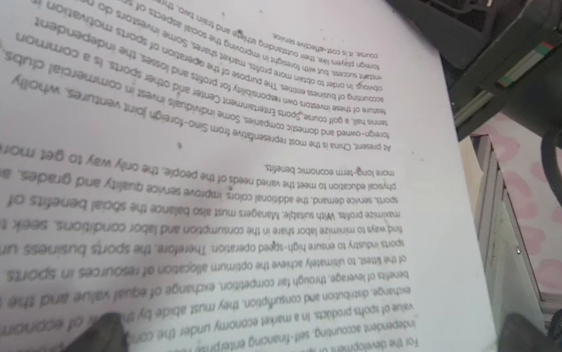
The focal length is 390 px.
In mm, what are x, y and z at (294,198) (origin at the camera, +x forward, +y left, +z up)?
(155, -6, -7)

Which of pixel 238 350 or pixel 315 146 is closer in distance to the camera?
pixel 238 350

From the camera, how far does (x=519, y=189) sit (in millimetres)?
495

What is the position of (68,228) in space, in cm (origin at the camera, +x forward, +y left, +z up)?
(10.8, 5.5, -1.2)

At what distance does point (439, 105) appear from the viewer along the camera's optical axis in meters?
0.19

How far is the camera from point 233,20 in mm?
151

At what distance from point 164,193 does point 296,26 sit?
0.308ft

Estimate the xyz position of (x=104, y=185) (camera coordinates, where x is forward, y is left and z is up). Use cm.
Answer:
(11.5, 4.9, -0.1)

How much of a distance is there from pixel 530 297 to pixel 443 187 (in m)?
0.44

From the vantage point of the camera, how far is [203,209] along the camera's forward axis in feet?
0.44

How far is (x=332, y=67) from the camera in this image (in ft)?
0.58

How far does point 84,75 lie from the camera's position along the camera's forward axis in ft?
0.37

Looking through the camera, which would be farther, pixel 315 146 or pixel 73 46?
pixel 315 146

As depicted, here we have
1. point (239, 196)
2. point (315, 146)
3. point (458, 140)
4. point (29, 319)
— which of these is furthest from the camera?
point (458, 140)

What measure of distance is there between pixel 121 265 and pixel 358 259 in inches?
3.55

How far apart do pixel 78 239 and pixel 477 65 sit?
0.17 m

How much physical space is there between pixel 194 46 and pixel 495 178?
0.44 metres

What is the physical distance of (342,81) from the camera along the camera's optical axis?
6.95 inches

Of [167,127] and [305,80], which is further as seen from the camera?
[305,80]

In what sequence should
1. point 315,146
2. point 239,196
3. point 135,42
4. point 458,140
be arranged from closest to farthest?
1. point 135,42
2. point 239,196
3. point 315,146
4. point 458,140

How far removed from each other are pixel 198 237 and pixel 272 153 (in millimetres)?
42

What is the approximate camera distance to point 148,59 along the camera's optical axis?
0.12 metres

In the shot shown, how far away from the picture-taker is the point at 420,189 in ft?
0.60
